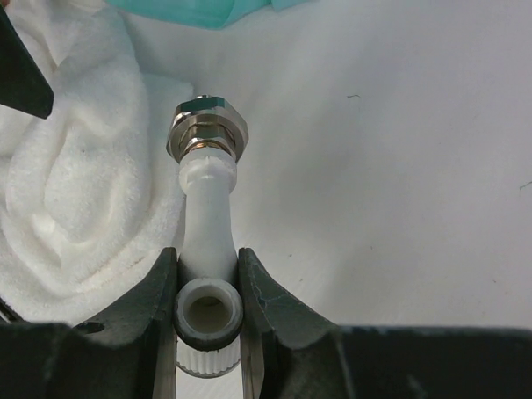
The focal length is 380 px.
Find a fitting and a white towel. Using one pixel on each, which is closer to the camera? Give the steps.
Fitting: pixel (209, 125), depth ≈ 18.3 cm
White towel: pixel (52, 192), depth ≈ 28.8 cm
Comparison: 18.3 < 28.8
Closer: fitting
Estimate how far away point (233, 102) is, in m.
0.335
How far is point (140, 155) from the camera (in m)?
0.281
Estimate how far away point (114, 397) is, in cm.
5.6
